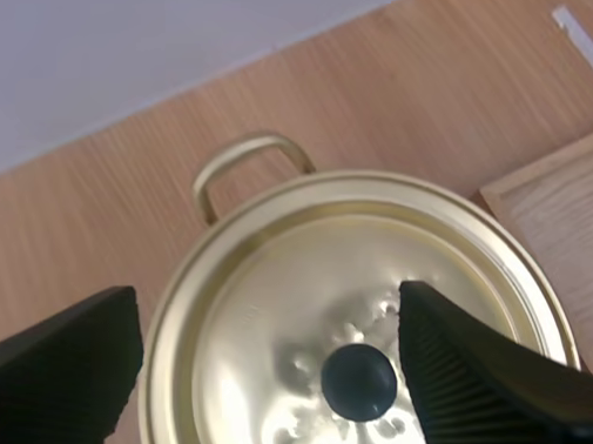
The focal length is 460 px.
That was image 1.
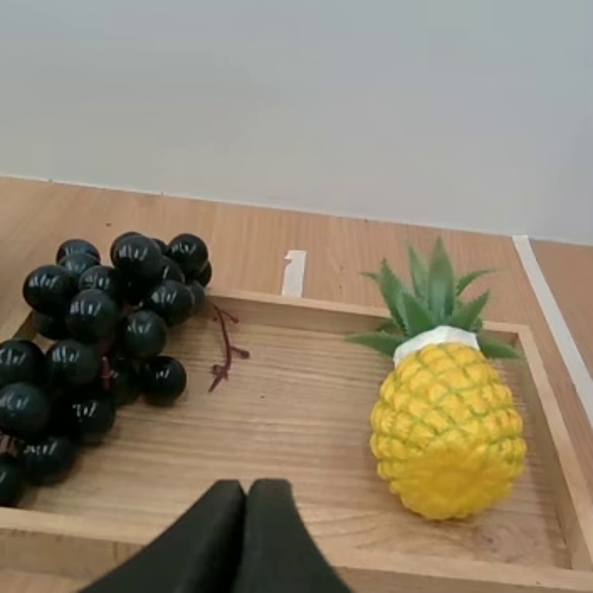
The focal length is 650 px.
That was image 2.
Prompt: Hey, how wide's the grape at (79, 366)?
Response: 2.0 cm

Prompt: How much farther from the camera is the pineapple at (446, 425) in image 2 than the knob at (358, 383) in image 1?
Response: 7.4 cm

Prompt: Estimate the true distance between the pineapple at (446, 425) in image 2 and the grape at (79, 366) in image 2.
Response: 14.0 cm

